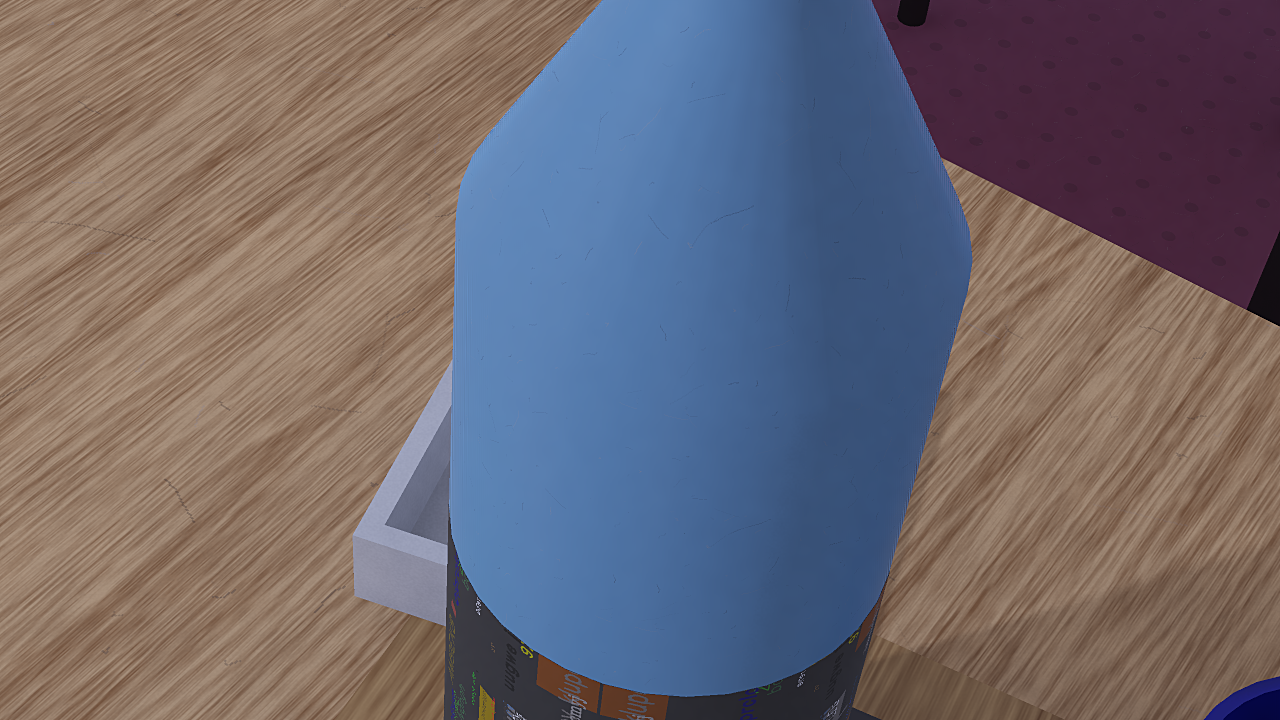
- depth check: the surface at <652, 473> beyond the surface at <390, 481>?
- No.
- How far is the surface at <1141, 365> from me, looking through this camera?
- 66.4 cm.
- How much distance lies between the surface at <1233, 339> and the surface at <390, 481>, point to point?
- 28.7 cm.
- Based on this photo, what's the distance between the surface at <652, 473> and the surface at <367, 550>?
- 24.1 cm.
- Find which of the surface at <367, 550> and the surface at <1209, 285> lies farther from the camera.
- The surface at <1209, 285>.
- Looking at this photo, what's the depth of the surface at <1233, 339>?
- 67.6 cm.
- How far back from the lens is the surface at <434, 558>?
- 55.3 cm.
